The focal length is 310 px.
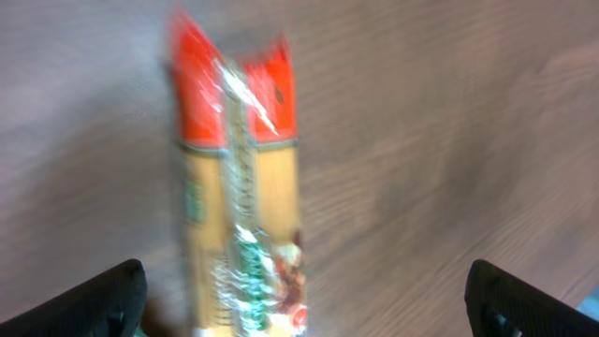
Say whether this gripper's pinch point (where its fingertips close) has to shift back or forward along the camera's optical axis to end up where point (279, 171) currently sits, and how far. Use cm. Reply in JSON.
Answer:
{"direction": "forward", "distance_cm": 9.8}

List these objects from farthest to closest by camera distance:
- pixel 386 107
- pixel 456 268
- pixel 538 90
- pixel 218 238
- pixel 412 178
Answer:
pixel 538 90, pixel 456 268, pixel 412 178, pixel 386 107, pixel 218 238

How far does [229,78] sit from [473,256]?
1.151 feet

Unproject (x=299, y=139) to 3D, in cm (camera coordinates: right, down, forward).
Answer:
(-0.1, -2.4, 24.1)

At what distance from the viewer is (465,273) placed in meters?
0.362

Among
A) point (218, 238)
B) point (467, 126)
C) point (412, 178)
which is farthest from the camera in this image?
point (467, 126)

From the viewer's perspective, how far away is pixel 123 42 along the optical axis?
0.592ft

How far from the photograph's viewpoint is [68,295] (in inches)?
2.76

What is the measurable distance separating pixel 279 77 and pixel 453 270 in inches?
11.99

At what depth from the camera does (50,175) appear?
174 millimetres

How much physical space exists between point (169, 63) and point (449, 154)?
277 mm

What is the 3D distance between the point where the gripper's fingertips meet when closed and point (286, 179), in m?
0.108

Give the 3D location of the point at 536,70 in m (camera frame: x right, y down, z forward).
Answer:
(0.288, -0.121, 0.367)

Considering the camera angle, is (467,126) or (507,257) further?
(507,257)

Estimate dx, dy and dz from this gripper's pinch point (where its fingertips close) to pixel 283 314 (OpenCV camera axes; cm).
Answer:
(-1.1, 6.6, 11.4)

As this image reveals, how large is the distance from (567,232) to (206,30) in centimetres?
57.1

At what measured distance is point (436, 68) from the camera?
0.966 ft

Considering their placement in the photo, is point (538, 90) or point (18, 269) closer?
point (18, 269)

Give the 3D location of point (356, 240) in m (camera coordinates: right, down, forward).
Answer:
(0.051, 0.065, 0.280)

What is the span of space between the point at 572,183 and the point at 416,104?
1.125 feet

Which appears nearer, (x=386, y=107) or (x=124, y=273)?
(x=124, y=273)

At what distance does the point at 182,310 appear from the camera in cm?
21.8

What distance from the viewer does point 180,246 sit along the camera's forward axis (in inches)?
8.33

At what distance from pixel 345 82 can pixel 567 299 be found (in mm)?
551

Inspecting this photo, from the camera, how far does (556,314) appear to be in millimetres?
62

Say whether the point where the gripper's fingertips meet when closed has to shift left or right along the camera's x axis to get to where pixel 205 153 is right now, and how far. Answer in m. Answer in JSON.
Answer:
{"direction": "left", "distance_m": 0.054}

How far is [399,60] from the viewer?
27.3cm
